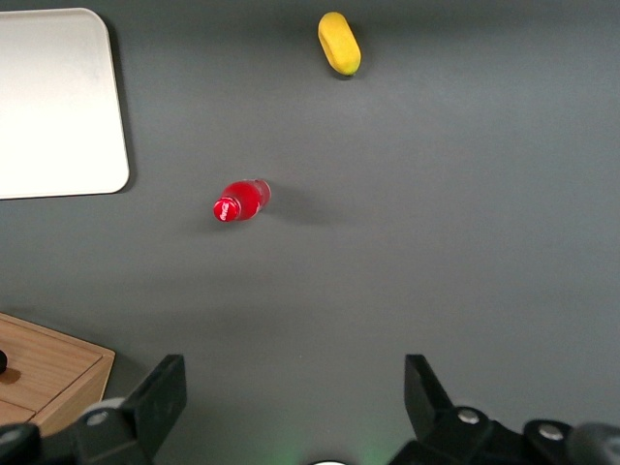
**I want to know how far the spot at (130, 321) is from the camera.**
Approx. 0.65m

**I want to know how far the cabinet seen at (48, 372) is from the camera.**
Approx. 0.57m

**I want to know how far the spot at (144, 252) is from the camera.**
Approx. 0.62m

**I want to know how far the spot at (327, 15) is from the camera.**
Approx. 0.52m

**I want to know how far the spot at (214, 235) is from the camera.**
Approx. 0.62m

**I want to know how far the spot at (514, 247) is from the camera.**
Approx. 0.62m

